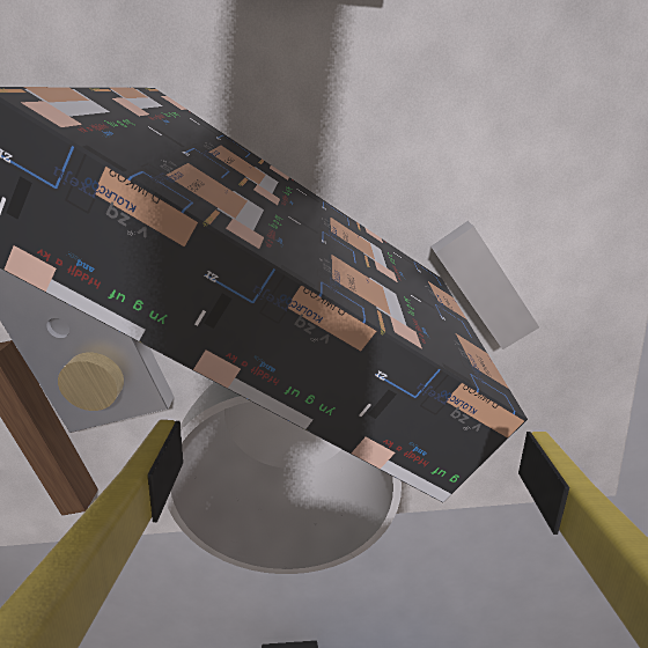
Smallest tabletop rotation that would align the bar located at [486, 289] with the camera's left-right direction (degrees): 52
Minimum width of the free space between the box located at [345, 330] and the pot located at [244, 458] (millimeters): 21
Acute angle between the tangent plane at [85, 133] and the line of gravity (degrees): 0
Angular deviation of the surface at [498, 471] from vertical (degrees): 90
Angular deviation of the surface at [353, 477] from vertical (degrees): 21
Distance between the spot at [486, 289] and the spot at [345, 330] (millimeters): 145
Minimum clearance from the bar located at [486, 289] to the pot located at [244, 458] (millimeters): 73
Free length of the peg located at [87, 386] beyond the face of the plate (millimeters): 10
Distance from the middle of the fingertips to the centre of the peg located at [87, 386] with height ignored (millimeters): 152
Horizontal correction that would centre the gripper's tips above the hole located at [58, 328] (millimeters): 156
